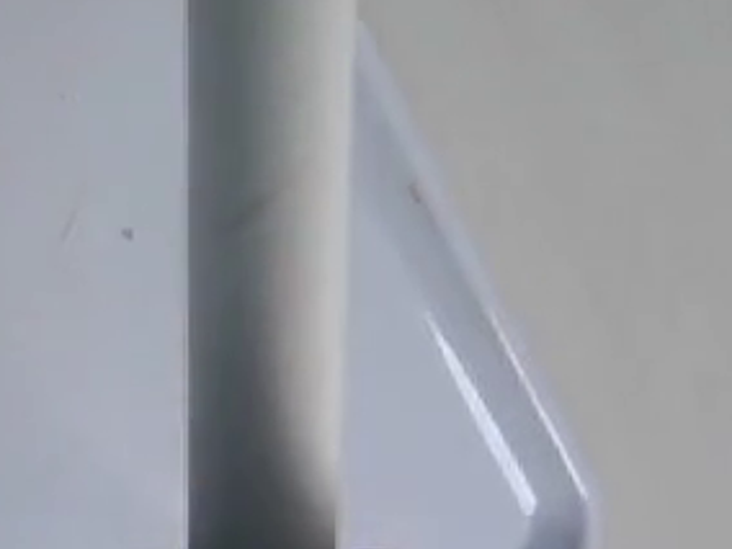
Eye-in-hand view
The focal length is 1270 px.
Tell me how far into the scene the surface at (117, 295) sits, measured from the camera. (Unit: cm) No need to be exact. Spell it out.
Twenty-seven centimetres
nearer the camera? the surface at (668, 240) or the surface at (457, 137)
The surface at (457, 137)
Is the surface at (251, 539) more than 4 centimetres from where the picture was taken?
Yes
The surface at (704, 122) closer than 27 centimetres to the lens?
No
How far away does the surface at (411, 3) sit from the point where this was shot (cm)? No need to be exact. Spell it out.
Thirty-one centimetres
